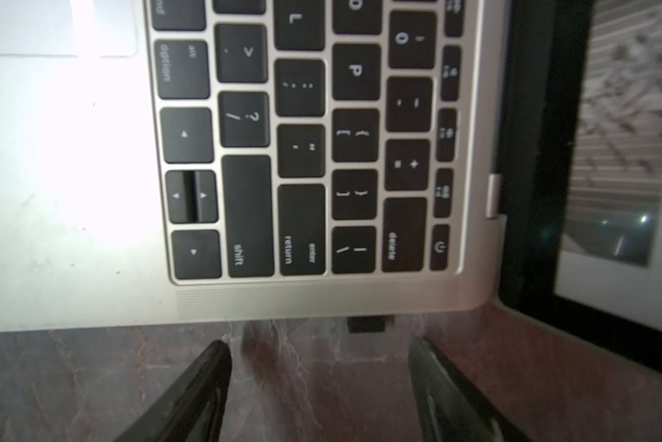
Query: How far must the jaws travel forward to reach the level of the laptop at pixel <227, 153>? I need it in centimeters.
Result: ~2.2 cm.
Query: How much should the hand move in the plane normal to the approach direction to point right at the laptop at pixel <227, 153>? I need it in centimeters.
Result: Left: 3.1 cm / up: 6.5 cm.
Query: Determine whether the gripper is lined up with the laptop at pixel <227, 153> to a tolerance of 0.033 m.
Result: No.
